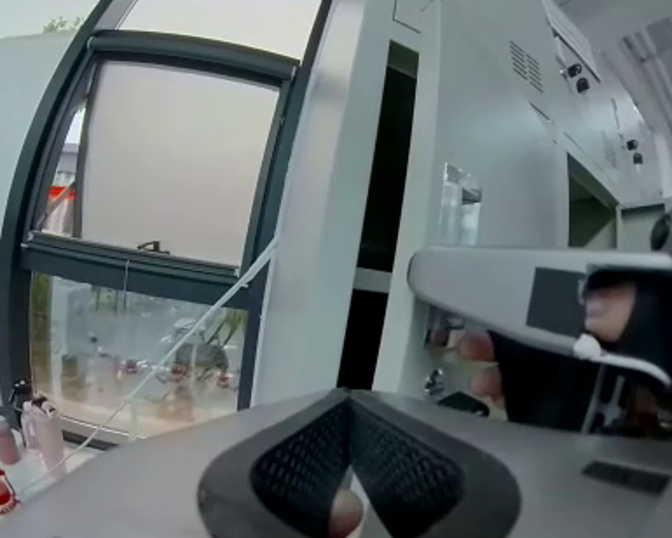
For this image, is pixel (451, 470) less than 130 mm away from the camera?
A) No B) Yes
B
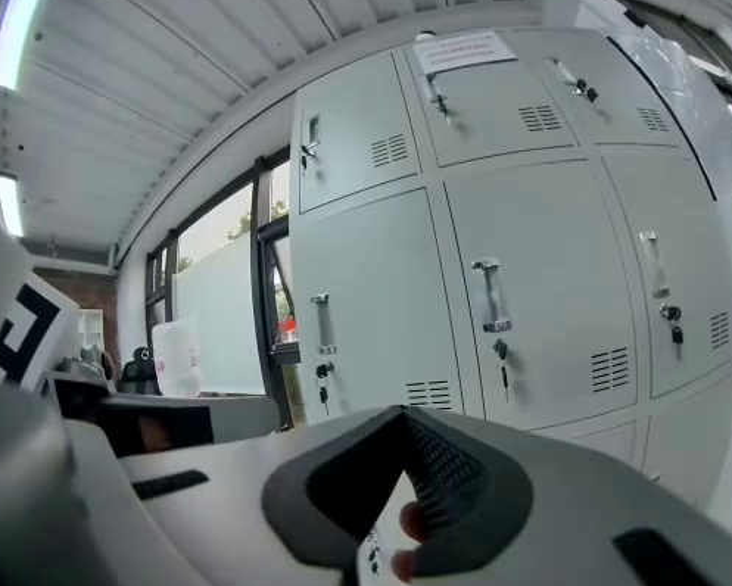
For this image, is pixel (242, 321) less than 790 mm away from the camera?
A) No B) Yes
A
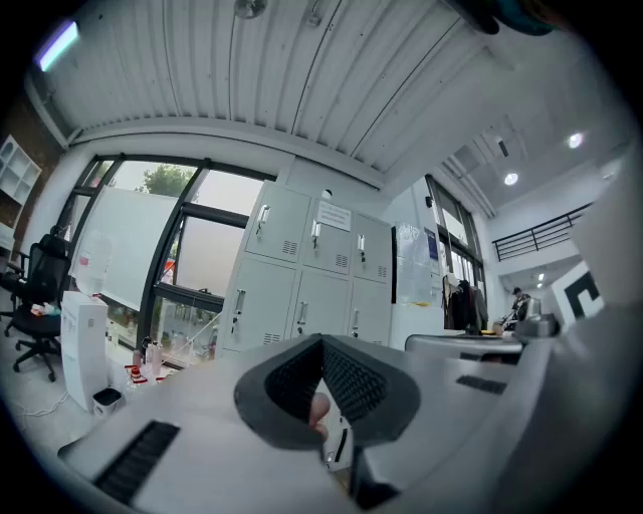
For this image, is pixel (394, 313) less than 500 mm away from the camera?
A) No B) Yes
A
